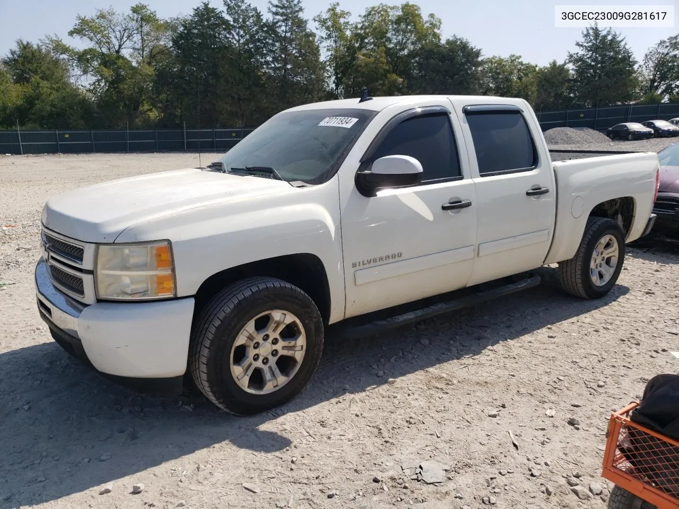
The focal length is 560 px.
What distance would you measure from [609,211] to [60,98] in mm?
56938

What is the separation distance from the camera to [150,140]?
42562 mm

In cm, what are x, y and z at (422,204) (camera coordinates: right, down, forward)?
(59, -35, 398)

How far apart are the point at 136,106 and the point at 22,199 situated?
51.8 meters

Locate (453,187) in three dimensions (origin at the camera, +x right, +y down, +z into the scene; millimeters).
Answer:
(854, -498, 4168)

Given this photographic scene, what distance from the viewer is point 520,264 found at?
480cm

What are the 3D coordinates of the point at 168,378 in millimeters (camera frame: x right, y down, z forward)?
(-957, 698, 3131)

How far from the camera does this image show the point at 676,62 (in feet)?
226

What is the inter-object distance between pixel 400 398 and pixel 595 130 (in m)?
47.5

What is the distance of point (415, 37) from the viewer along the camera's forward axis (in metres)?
63.8

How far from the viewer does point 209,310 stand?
321 centimetres

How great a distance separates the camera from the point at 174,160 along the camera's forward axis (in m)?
31.1

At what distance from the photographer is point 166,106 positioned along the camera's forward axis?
5797 centimetres

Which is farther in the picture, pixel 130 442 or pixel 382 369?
pixel 382 369

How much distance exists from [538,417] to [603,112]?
160 ft

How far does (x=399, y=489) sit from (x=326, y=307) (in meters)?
1.31

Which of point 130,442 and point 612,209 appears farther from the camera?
point 612,209

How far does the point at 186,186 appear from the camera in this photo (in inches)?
143

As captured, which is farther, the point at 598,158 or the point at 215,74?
the point at 215,74

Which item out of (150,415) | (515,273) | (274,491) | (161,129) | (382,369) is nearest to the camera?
(274,491)

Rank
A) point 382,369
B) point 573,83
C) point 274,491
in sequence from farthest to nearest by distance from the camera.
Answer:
point 573,83 → point 382,369 → point 274,491

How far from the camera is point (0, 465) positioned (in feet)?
9.74

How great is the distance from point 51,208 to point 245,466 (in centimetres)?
204
